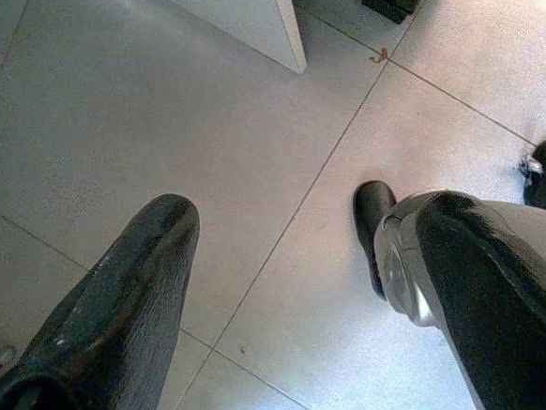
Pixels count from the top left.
Q1. Estimate the camera's range to the floor at pixel (x=169, y=115). No need to be exact.
A1. 25 inches

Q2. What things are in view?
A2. Two dark gripper fingers, a tiled floor, a white panel edge, a dark shoe-like object beside a grey rounded part, a small brownish-orange scrap, and dark objects at the edges

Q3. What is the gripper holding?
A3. Nothing

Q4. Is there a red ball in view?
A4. No, there is no red ball in view.

